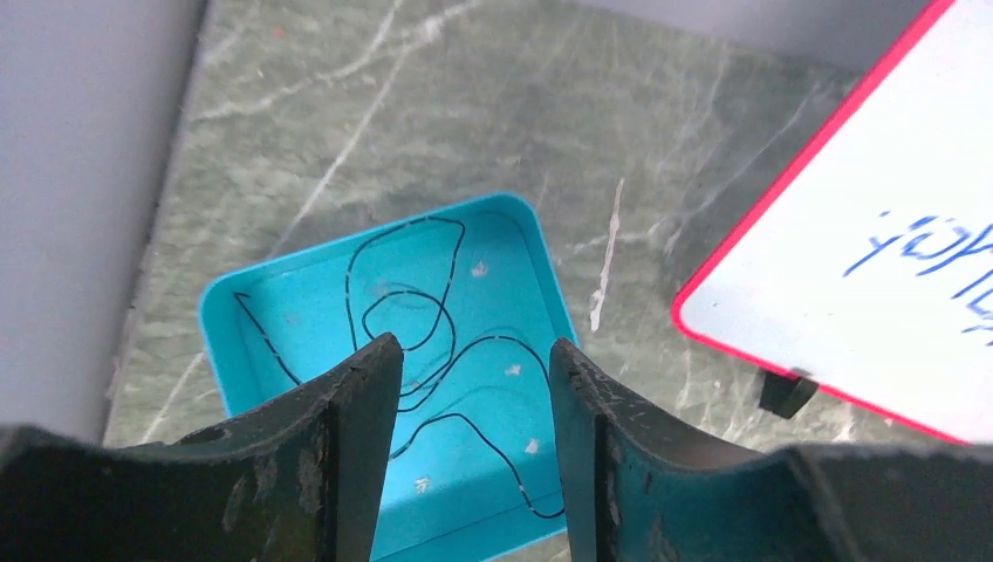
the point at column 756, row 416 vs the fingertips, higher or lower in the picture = lower
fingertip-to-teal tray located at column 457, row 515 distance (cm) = 20.6
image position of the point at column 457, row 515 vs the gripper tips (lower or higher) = lower
